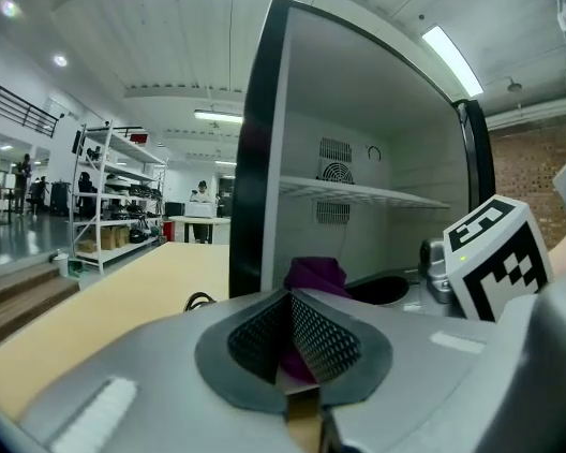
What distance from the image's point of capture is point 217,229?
2919 mm

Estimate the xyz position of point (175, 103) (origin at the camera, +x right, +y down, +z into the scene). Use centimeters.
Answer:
(-194.0, -211.9, 209.1)

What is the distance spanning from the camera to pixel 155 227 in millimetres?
2851

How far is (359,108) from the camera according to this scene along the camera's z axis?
0.843 ft

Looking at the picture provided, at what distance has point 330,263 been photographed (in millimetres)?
161

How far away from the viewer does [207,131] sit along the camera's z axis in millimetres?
3327

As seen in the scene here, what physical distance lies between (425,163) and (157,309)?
677mm

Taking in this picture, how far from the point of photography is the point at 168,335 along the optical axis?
5.0 centimetres

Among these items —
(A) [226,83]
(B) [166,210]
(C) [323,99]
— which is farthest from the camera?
(B) [166,210]

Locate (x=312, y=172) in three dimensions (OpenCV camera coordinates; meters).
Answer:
(0.063, -0.115, 0.328)

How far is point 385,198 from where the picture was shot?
0.20m

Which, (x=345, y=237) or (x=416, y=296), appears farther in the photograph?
(x=345, y=237)

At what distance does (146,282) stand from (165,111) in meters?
3.56

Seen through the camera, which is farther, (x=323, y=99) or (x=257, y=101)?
(x=323, y=99)

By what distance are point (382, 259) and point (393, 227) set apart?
0.09 meters

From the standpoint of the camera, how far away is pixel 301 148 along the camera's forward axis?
0.32 m

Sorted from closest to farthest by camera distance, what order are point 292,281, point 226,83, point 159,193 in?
1. point 292,281
2. point 226,83
3. point 159,193

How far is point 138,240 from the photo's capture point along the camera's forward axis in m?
2.31

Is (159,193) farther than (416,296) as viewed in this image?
Yes

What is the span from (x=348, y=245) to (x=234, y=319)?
351 mm

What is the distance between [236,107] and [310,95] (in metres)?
2.90

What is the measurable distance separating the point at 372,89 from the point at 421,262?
0.28 m

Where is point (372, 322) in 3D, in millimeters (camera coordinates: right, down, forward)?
(38, 42, 60)
